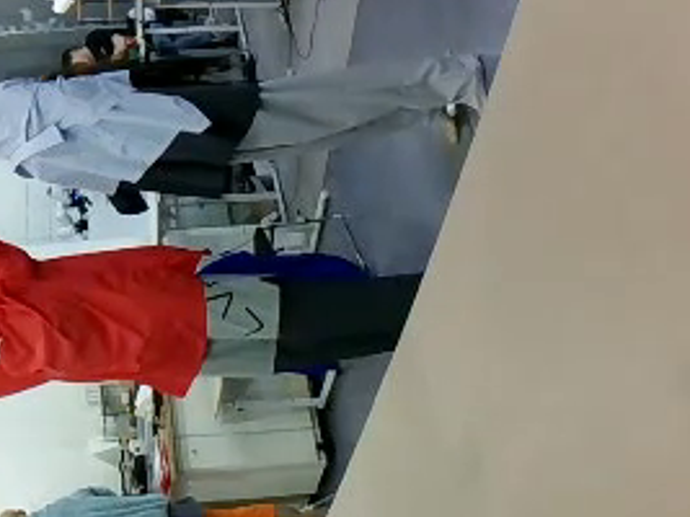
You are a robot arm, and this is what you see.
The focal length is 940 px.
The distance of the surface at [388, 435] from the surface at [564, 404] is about 357 millimetres.
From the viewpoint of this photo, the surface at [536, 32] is 559 millimetres away.
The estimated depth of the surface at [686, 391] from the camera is 427 millimetres.
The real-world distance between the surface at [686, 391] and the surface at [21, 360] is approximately 2453 millimetres.
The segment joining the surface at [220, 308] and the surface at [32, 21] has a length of 3295 millimetres.
